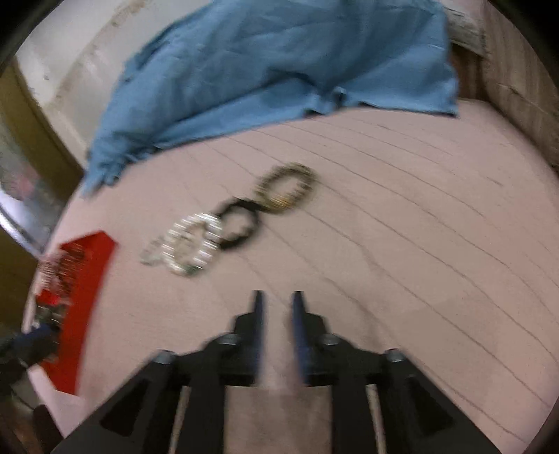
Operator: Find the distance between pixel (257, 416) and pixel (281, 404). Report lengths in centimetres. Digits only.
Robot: 1.9
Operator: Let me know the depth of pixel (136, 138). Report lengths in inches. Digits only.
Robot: 16.1
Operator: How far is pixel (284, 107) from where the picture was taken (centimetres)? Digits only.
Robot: 32.7
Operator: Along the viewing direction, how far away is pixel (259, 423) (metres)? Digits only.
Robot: 0.102
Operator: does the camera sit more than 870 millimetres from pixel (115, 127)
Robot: no
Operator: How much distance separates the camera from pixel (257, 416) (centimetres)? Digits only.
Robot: 10.5
